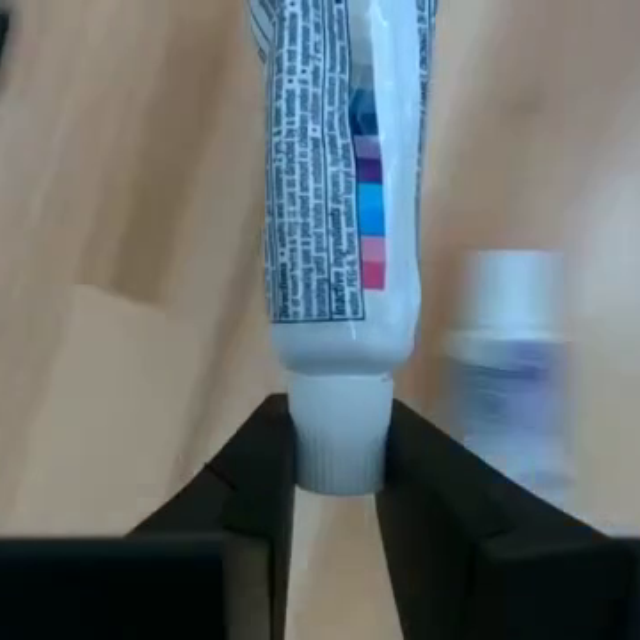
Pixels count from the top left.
Prompt: open gripper how much for the white cap at pixel (340, 402)?
Response: 1.4 cm

Prompt: Can you tell how far the white mini tube is from the camera?
Response: 8.5 cm

